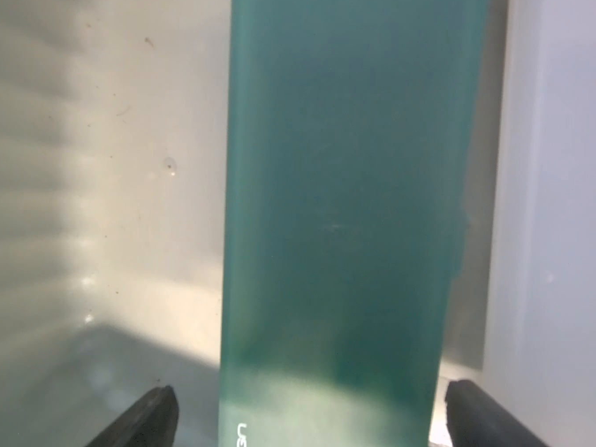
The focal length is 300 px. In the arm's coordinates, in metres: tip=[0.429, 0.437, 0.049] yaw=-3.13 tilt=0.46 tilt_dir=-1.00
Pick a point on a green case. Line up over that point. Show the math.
Green case: pixel (355, 63)
Where the gripper would land: (307, 412)
Gap right in the picture ~ 0.013 m
Gap up in the picture ~ 0.098 m
Picture right, in the arm's axes = (cos(yaw), sin(yaw)) = (cos(-3.13), sin(-3.13)) = (-1.000, -0.012)
Picture up, in the arm's axes = (-sin(yaw), cos(yaw)) = (0.012, -1.000)
Move = gap right * picture right + gap up * picture up = 0.013 * (-1.000, -0.012) + 0.098 * (0.012, -1.000) = (-0.012, -0.098) m
Target = tip + move = (0.429, 0.437) + (-0.012, -0.098) = (0.417, 0.339) m
Length of the move = sqrt((-0.012)**2 + (-0.098)**2) = 0.099 m
Lined up before the move (within 0.02 m)? 0.099 >= 0.02, so no
